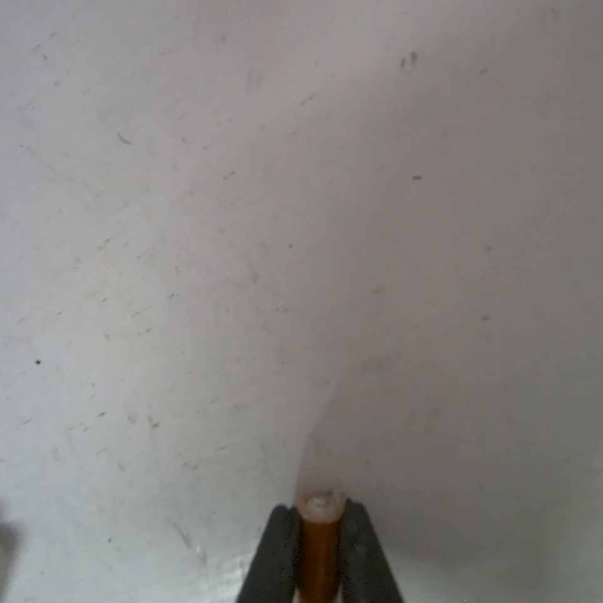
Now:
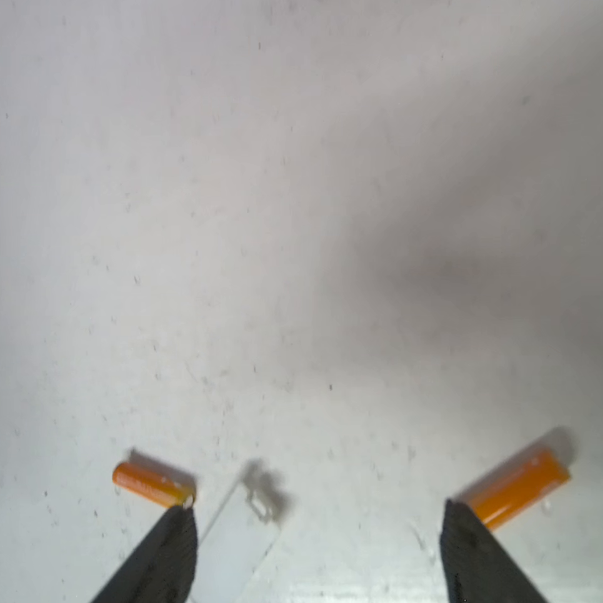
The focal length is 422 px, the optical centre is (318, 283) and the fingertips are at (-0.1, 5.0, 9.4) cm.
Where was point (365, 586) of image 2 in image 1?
out of view
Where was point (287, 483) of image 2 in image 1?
[11, 510]
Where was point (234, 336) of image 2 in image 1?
out of view
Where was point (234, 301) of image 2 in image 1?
out of view
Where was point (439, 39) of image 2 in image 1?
out of view
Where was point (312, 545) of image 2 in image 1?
[58, 583]
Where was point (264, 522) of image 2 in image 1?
out of view
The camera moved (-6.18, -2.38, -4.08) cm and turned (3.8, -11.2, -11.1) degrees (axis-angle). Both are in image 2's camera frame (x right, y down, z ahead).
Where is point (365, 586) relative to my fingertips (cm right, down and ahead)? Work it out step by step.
Same point in image 1: out of view, so can't triangulate
Depth ≈ 15.9 cm
Right of the camera ≈ 1.8 cm
Down from the camera ≈ 10.7 cm
From the fingertips = (right, down, depth) - fingertips = (1.8, 10.7, 15.9) - (-0.1, 5.0, 9.4) = (1.9, 5.7, 6.5) cm
If I closed now, would that point be between the fingertips? no
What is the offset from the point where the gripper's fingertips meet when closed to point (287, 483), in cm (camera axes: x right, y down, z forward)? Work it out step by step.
Same point in image 1: (11, 510)
Lens distortion: small
With the camera's turn undone = (11, 510) rotated by (-3.8, 11.2, 11.1) degrees = (80, 466)
Parallax in x = 80 - 287 = -207 px
Pixels from centre = 80 - 318 = -238 px
Depth = (focal length × move right - pixels from centre × move ahead) / parallax = (422 × (-6.18) - (-238) × (-4.08)) / (-207) = (-2607.96 - 971.04) / (-207) = -3579 / (-207) = 17.3 cm
Right of the camera ≈ -1.3 cm
Down from the camera ≈ 7.7 cm
From the fingertips = (right, down, depth) - fingertips = (-1.3, 7.7, 17.3) - (-0.1, 5.0, 9.4) = (-1.2, 2.7, 7.9) cm
If I closed now, would that point be between the fingertips? no
